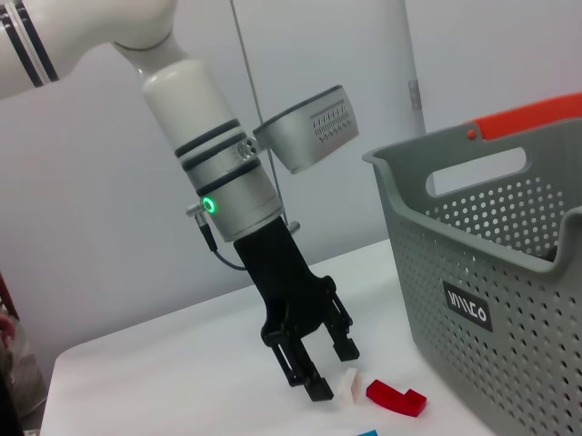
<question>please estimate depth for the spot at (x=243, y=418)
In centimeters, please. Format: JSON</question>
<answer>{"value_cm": 51.7}</answer>
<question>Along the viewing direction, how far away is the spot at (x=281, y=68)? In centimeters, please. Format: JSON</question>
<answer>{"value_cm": 82.9}</answer>
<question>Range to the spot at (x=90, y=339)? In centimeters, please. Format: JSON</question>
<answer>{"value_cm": 83.7}</answer>
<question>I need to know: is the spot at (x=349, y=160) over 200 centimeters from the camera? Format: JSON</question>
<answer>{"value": false}</answer>
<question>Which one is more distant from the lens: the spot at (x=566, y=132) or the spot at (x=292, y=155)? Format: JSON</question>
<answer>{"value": "spot at (x=566, y=132)"}</answer>
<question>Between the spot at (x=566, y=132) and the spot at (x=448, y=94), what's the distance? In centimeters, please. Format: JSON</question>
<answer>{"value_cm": 27.7}</answer>
